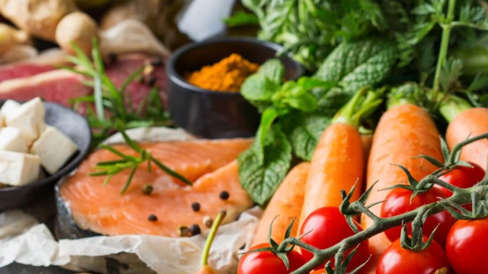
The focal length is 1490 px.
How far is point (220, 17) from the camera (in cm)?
108.2
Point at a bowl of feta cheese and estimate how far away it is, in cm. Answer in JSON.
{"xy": [4, 151], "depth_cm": 92.3}
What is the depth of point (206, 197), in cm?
92.5
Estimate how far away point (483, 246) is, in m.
0.740
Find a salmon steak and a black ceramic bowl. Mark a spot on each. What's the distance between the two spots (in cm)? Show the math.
Salmon steak: at (158, 189), depth: about 93.4 cm
Black ceramic bowl: at (8, 194), depth: about 91.8 cm
Gap in the image plane: about 9.2 cm
Depth gap = 93.4 - 91.8 = 1.6 cm
Total distance = sqrt(gap in the image plane^2 + depth gap^2) = sqrt(9.2^2 + 1.6^2) = 9.3 cm
